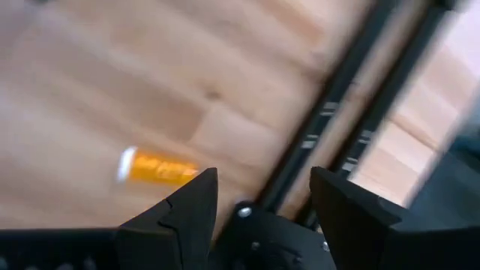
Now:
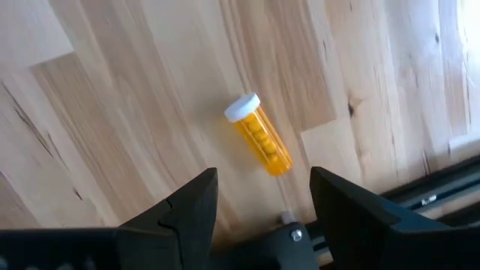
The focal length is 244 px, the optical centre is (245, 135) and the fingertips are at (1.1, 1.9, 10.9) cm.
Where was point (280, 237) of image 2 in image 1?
[236, 218]
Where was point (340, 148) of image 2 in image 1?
[230, 126]
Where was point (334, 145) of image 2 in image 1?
[223, 127]
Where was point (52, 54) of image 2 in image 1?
out of view
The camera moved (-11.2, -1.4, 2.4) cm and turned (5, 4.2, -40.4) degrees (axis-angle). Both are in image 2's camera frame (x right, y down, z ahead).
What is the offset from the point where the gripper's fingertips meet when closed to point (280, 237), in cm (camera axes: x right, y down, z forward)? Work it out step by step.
Same point in image 1: (236, 218)
Lens distortion: small
Corrected for the turn = (236, 218) rotated by (-5, -4.2, 40.4) degrees = (157, 209)
Disparity in x = 157 - 280 = -123 px
Pixels from centre = 157 - 245 = -88 px
Depth = (focal length * move right - pixels from centre * move ahead) / disparity = (244 * (-11.2) - (-88) * 2.4) / (-123) = (-2732.8 - (-211.2)) / (-123) = -2521.6 / (-123) = 20.5 cm
Right of the camera = (x - centre x) * depth / focal length = (280 - 245) * 20.5 / 244 = 2.9 cm
Down from the camera = (y - centre y) * depth / focal length = (237 - 135) * 20.5 / 244 = 8.6 cm
Offset = (right, down, depth) - fingertips = (2.9, 8.6, 20.5) - (1.1, 1.9, 10.9) = (1.8, 6.7, 9.6) cm
Would closing now pinch that exact spot? no
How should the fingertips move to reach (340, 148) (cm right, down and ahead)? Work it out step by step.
Same point in image 1: (230, 126)
Lens distortion: small
Corrected for the turn = (230, 126) rotated by (-5, -4.2, 40.4) degrees = (216, 132)
Disparity in x = 216 - 340 = -124 px
Pixels from centre = 216 - 245 = -29 px
Depth = (focal length * move right - pixels from centre * move ahead) / disparity = (244 * (-11.2) - (-29) * 2.4) / (-124) = (-2732.8 - (-69.6)) / (-124) = -2663.2 / (-124) = 21.5 cm
Right of the camera = (x - centre x) * depth / focal length = (340 - 245) * 21.5 / 244 = 8.4 cm
Down from the camera = (y - centre y) * depth / focal length = (148 - 135) * 21.5 / 244 = 1.1 cm
Offset = (right, down, depth) - fingertips = (8.4, 1.1, 21.5) - (1.1, 1.9, 10.9) = (7.3, -0.8, 10.6) cm
Would closing now pinch that exact spot? no
